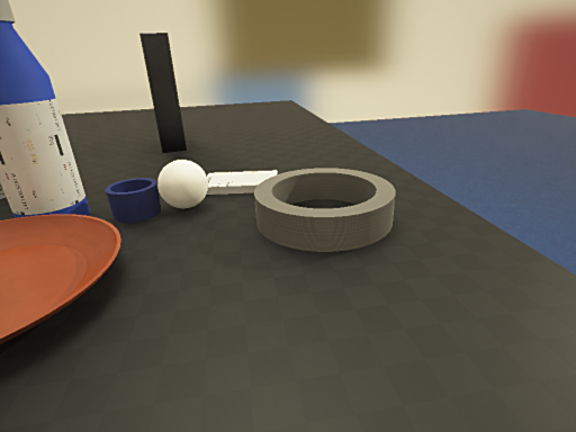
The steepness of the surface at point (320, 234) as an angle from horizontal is 90 degrees.
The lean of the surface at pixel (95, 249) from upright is 63 degrees.
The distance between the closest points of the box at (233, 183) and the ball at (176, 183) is 0.9 cm.
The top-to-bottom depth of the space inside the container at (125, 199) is 1.8 cm.
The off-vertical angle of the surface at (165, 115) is 0 degrees.
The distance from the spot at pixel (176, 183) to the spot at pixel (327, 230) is 12.8 cm.
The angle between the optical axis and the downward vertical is 66 degrees.
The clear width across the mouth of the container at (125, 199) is 3.1 cm.
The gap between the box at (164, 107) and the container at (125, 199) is 19.1 cm.
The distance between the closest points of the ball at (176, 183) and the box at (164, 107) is 19.2 cm.
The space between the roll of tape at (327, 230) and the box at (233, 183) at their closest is 1.9 cm.
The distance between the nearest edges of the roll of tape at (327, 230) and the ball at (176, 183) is 4.7 cm.
